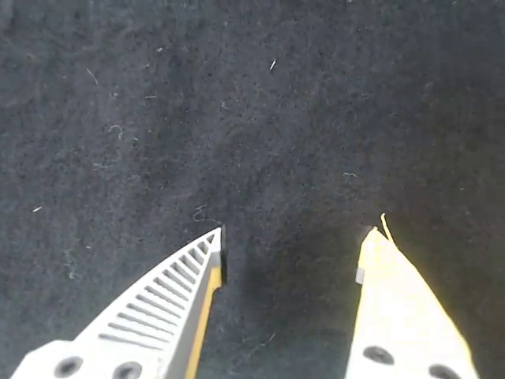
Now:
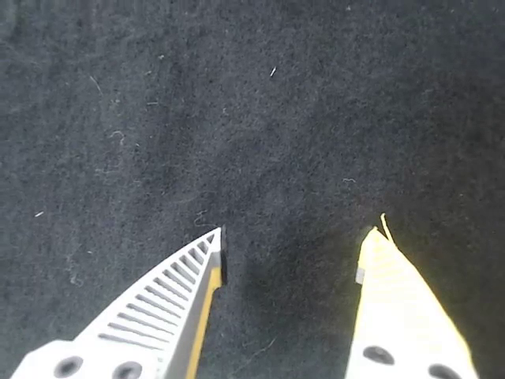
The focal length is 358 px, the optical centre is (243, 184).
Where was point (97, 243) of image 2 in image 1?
[96, 238]
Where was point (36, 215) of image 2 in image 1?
[34, 210]
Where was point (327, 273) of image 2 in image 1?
[326, 268]
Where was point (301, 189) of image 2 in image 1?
[300, 184]
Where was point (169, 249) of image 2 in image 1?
[168, 244]
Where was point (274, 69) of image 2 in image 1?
[273, 62]
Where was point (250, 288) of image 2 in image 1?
[250, 283]
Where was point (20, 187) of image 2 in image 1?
[18, 182]
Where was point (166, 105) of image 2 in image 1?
[165, 99]
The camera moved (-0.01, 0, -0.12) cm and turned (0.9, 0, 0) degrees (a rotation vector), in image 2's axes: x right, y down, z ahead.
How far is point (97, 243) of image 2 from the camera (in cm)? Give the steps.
Same point in image 1: (96, 238)
Lens distortion: small
Corrected for the turn = (96, 238) rotated by (-0.9, 0, 0) degrees = (96, 244)
Parallax in x = 96 - 97 = -1 px, too small to triangulate
Depth ≈ 14.3 cm
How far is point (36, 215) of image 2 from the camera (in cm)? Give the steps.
Same point in image 1: (34, 210)
Lens distortion: small
Corrected for the turn = (34, 210) rotated by (-0.9, 0, 0) degrees = (34, 216)
Parallax in x = 34 - 36 = -2 px, too small to triangulate
Depth ≈ 14.7 cm
